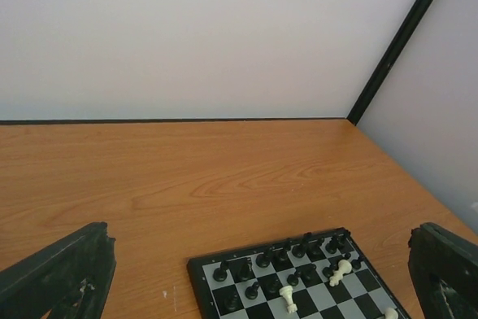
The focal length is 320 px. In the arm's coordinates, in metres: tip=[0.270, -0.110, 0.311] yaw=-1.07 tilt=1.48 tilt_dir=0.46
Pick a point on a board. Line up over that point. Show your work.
Board: pixel (360, 299)
Where the gripper would land: below the image
Offset right in the image: about 0.246 m
Offset up in the image: about 0.195 m
Image right, in the arm's axes = (cos(yaw), sin(yaw)) = (cos(-1.07), sin(-1.07)) = (0.480, -0.877)
Image up, in the arm's axes = (-sin(yaw), cos(yaw)) = (0.877, 0.480)
Move = offset right * image right + offset up * image up = 0.246 * (0.480, -0.877) + 0.195 * (0.877, 0.480) = (0.289, -0.122) m
New position = tip + move = (0.270, -0.110) + (0.289, -0.122) = (0.559, -0.232) m
Distance to move = sqrt(0.289^2 + (-0.122)^2) = 0.314 m
Lined up before moving (within 0.02 m)? 0.314 >= 0.02, so no
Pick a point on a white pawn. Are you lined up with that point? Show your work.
White pawn: pixel (344, 265)
Where the gripper would land: below the image
Offset right in the image: about 0.221 m
Offset up in the image: about 0.233 m
Image right, in the arm's axes = (cos(yaw), sin(yaw)) = (cos(-1.07), sin(-1.07)) = (0.480, -0.877)
Image up, in the arm's axes = (-sin(yaw), cos(yaw)) = (0.877, 0.480)
Move = offset right * image right + offset up * image up = 0.221 * (0.480, -0.877) + 0.233 * (0.877, 0.480) = (0.310, -0.082) m
New position = tip + move = (0.270, -0.110) + (0.310, -0.082) = (0.580, -0.192) m
Distance to move = sqrt(0.310^2 + (-0.082)^2) = 0.321 m
Lined up (within 0.02 m)? 0.321 >= 0.02, so no
